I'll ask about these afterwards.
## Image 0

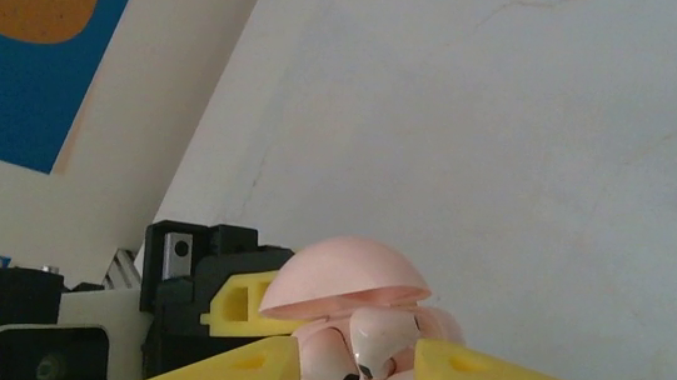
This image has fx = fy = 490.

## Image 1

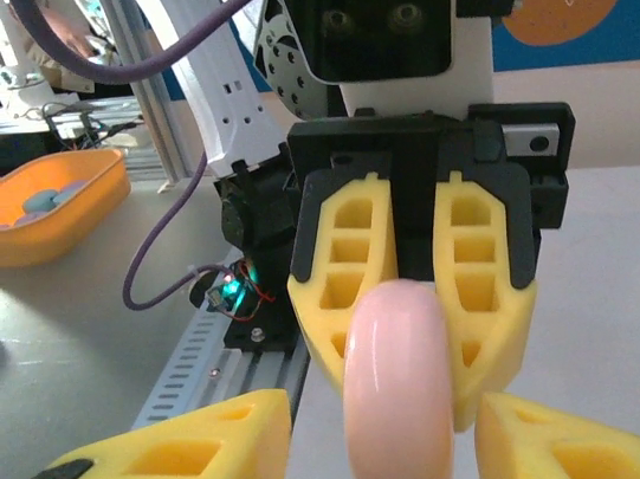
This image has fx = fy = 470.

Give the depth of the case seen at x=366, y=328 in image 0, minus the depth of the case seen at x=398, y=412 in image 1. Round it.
4 cm.
